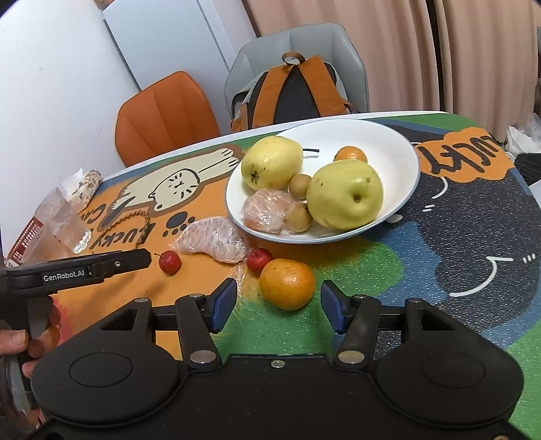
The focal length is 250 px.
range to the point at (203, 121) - 38in
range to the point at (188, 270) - 10in
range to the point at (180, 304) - 3in
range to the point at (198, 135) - 40in
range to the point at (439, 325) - 3in
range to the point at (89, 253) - 15in
